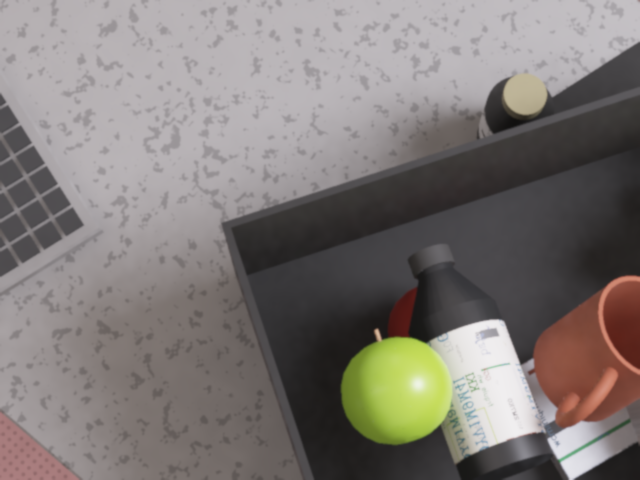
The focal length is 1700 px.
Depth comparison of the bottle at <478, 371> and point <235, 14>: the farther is point <235, 14>.
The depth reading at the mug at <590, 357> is 1.10 m.
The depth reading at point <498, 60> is 1.31 m.
